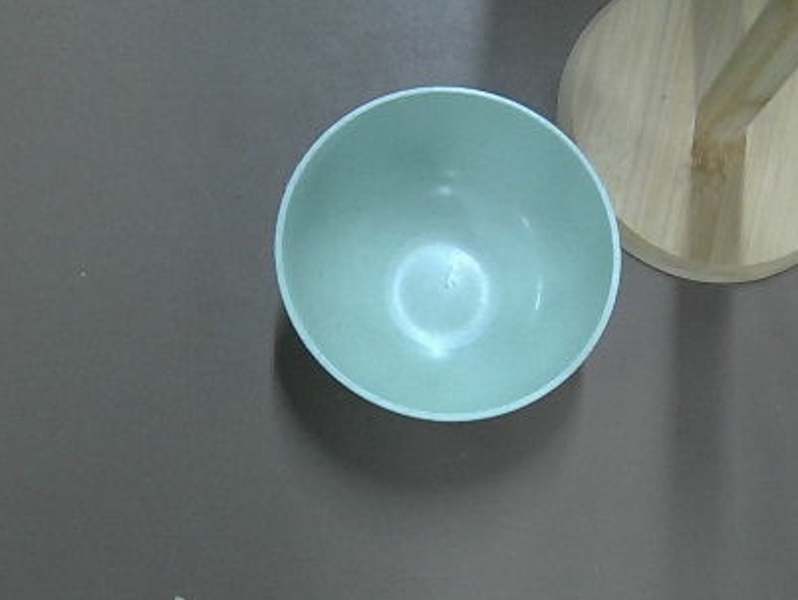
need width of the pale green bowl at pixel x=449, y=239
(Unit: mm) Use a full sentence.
The width of the pale green bowl at pixel x=449, y=239 is 133 millimetres.

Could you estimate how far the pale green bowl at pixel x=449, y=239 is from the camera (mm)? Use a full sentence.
The pale green bowl at pixel x=449, y=239 is at a depth of 405 millimetres.

